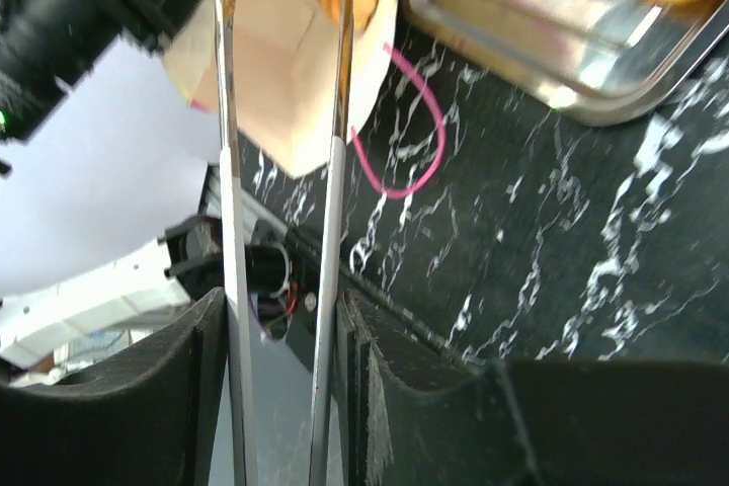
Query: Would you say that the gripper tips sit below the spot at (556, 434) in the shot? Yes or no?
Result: no
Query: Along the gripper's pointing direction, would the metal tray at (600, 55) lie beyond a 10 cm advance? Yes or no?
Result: yes
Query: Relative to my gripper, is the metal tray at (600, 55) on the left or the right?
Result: right
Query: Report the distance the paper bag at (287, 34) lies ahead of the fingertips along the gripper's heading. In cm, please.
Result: 36.7 cm
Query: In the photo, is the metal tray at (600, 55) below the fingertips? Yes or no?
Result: no
